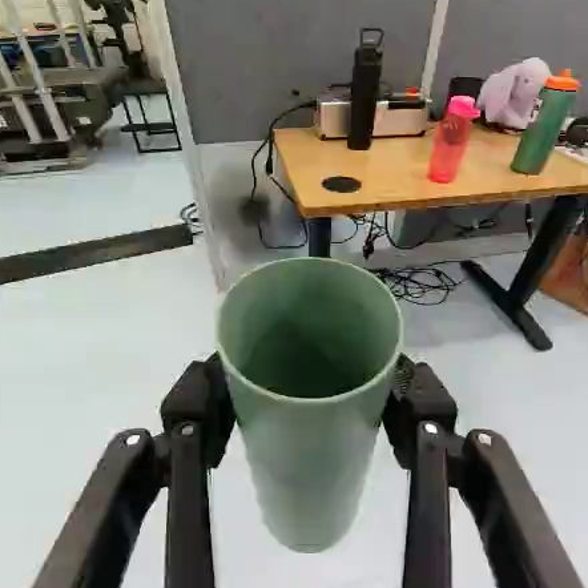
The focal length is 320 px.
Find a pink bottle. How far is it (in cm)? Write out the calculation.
Location: (454, 128)
Edge pixels: (436, 133), (466, 144)
Size in the image = √((466 − 436)² + (144 − 133)²) = 32 px
Actual size ≈ 6.9 cm
Depth = focal length × actual size ÷ size in the image = 320 × 6.9 ÷ 32 = 69.0 cm
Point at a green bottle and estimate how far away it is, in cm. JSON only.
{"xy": [536, 144], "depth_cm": 74.6}
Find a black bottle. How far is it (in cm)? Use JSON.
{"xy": [369, 52], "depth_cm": 78.2}
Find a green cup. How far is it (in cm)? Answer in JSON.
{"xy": [309, 327], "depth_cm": 17.1}
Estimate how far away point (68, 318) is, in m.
1.319
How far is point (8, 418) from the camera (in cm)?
98.6
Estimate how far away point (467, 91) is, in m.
0.869
